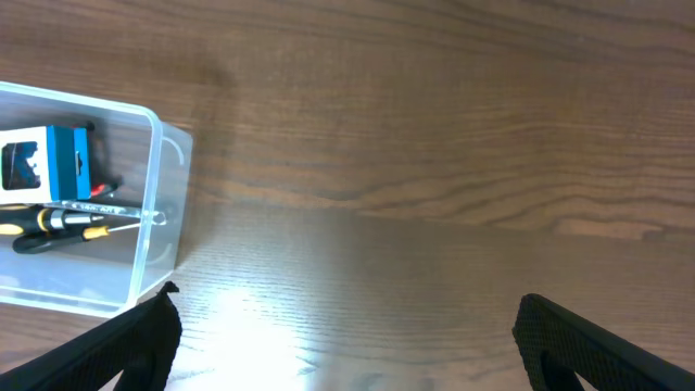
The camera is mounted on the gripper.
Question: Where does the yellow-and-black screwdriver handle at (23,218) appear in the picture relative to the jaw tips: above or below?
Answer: above

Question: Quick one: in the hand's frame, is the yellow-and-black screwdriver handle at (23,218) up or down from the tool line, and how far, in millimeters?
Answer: down by 105 mm

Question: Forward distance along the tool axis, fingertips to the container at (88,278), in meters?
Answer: 0.249 m

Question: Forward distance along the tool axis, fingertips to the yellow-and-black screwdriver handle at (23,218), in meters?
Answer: 0.249 m

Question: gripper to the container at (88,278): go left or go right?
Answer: left

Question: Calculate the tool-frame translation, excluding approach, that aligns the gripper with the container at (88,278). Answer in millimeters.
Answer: left by 295 mm and down by 183 mm

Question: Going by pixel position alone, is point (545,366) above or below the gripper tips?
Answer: below

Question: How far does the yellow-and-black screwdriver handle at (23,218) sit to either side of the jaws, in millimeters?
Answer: left by 339 mm

